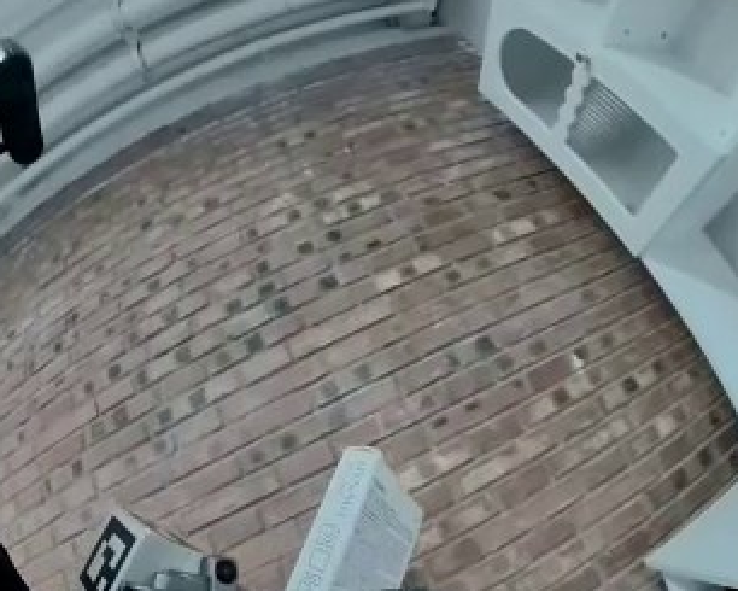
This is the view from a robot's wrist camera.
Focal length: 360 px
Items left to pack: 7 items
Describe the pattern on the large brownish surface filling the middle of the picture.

rows of bricks

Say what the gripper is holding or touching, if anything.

a white box with printing

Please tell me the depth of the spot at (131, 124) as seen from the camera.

The spot at (131, 124) lies at roughly 127.4 centimeters from the camera.

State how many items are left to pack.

There are 7 items left to pack.

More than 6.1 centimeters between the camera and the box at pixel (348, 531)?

yes

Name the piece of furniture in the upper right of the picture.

white cabinet

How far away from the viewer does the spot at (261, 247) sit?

The distance between the lens and the spot at (261, 247) is 92.6 centimeters.

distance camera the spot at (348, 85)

The spot at (348, 85) lies at roughly 128.9 centimeters from the camera.

